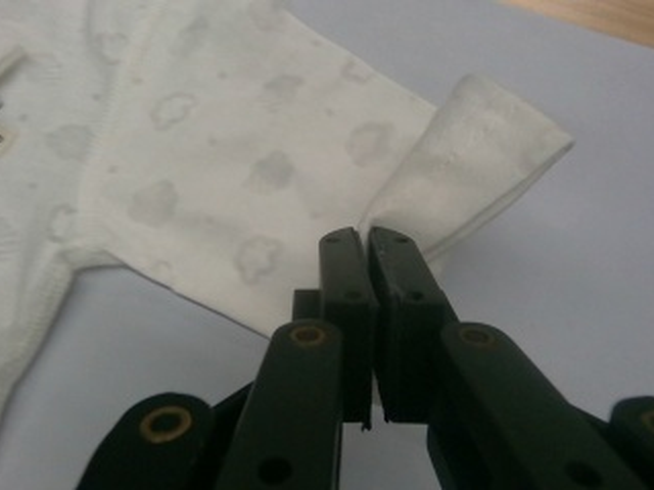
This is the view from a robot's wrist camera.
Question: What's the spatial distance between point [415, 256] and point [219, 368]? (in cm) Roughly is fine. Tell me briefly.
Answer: Around 8 centimeters.

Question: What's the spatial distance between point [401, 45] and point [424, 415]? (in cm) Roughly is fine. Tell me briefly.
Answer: Around 14 centimeters.

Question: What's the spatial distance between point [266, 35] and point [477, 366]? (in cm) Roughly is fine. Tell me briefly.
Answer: Around 15 centimeters.

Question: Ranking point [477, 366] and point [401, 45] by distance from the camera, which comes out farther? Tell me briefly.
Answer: Point [401, 45].

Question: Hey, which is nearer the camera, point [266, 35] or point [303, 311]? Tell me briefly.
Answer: It's point [303, 311].

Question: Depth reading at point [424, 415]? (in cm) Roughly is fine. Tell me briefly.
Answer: Close to 8 centimeters.

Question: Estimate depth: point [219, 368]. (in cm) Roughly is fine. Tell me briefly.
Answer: 14 centimeters, roughly.

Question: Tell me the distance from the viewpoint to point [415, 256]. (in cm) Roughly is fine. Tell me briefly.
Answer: It's roughly 9 centimeters from the lens.

